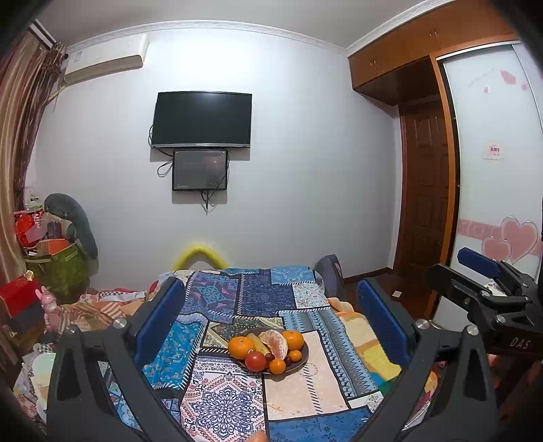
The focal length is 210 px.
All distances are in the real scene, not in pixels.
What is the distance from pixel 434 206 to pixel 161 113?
2.541 metres

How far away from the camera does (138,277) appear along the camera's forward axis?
4.522 ft

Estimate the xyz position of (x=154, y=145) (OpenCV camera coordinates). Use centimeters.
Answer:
(-83.5, -52.0, 123.9)

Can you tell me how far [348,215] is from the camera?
190.9 centimetres

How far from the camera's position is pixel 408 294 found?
168.5 centimetres

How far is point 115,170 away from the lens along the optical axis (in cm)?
121.8

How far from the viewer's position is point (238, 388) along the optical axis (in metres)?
0.335

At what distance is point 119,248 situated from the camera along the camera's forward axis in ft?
4.274

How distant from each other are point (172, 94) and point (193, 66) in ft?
1.103

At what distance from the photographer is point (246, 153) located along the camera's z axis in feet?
5.015

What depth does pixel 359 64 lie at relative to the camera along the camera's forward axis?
153.5 centimetres

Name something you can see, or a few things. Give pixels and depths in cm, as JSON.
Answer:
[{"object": "dark bag", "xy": [331, 271], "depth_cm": 164.9}, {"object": "TV", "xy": [202, 118], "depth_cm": 131.5}, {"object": "door", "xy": [424, 190], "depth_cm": 173.1}, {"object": "dark plate", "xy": [304, 357], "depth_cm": 43.4}, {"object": "red round fruit", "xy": [255, 361], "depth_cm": 37.2}, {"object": "yellow foam arch", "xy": [200, 255], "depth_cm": 150.4}]

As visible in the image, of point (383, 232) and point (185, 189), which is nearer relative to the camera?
point (185, 189)

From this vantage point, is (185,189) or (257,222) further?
(257,222)

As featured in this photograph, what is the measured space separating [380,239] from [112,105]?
2929 millimetres

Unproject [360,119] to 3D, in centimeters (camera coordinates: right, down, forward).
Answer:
(90.3, -102.1, 181.6)

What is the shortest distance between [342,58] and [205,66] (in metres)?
1.425
